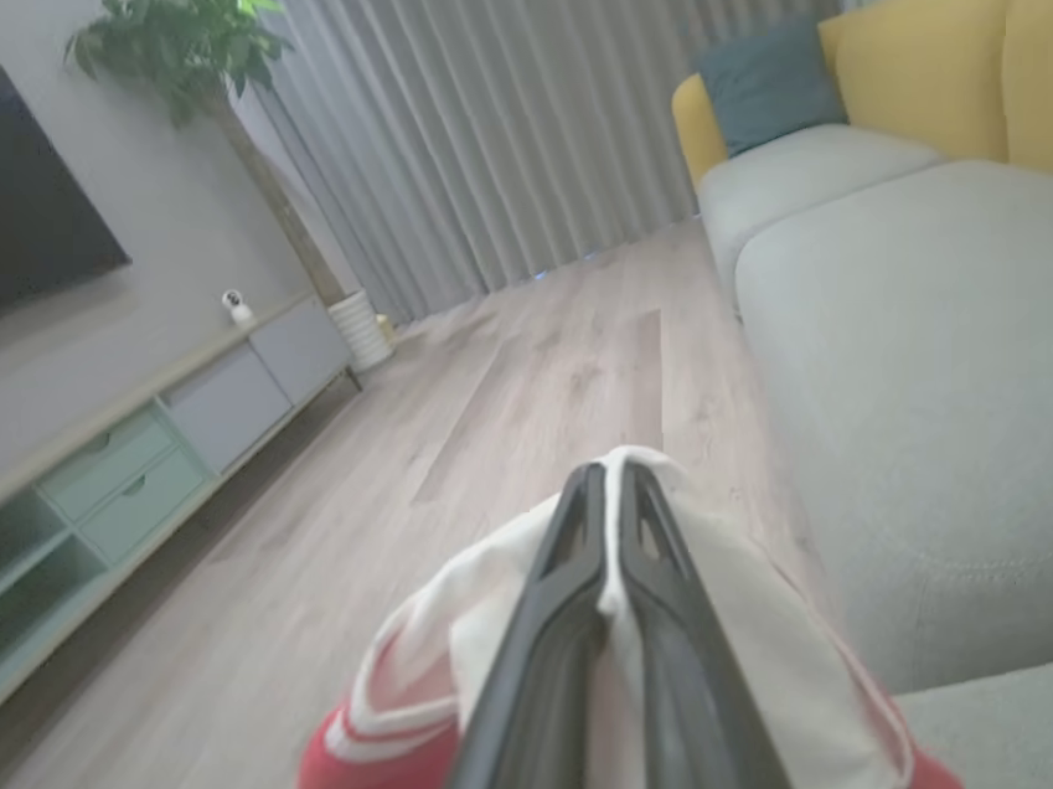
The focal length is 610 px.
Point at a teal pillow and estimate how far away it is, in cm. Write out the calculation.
Position in the image: (765, 72)
Edge pixels: (713, 104), (827, 67)
Apparent size = √((827 - 713)² + (104 - 67)²) = 120 px
Real size ≈ 43.0 cm
Distance = focal length × real size / apparent size = 610 × 43.0 / 120 = 218.6 cm
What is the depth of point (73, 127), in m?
2.160
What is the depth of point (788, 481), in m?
1.154
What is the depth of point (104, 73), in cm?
234.2
